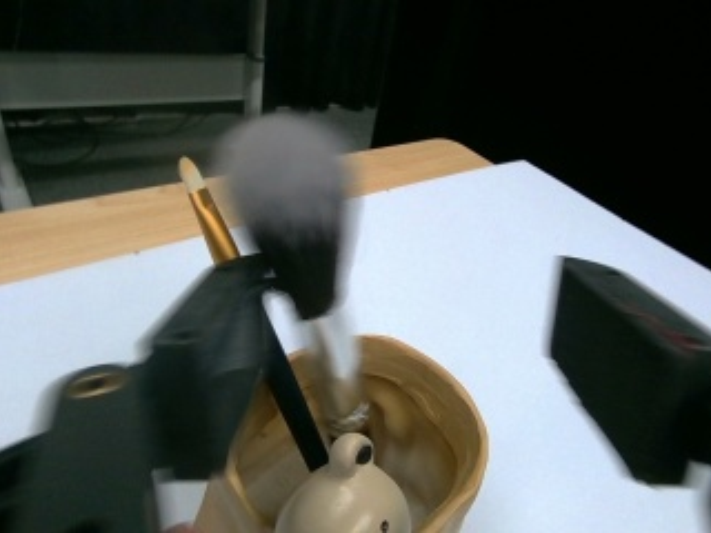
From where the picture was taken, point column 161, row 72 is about 148.1cm away.
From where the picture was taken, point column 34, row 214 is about 32.8cm away.
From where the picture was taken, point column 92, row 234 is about 32.4cm away.
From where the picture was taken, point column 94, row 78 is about 139.0cm away.
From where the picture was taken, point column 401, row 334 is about 27.6cm away.
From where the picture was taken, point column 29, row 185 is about 146.4cm away.
